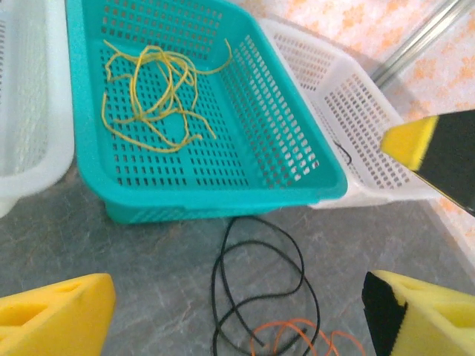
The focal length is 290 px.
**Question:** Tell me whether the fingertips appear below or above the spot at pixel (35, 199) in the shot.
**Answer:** Below

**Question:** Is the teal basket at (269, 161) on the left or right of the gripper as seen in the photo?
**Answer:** Right

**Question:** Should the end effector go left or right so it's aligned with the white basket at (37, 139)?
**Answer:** Left

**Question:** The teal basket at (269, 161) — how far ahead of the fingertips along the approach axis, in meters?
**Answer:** ~0.29m

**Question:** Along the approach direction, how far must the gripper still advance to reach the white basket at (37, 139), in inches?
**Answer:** ~5in

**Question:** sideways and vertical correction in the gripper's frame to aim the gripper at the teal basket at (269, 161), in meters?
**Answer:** Right 0.04m / down 0.08m

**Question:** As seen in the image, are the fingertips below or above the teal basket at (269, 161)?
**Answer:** Below

